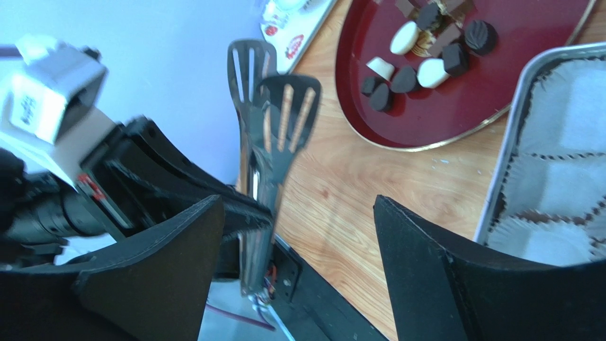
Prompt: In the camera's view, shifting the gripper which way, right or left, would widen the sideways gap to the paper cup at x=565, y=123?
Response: Left.

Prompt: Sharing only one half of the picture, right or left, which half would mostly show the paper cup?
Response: Right.

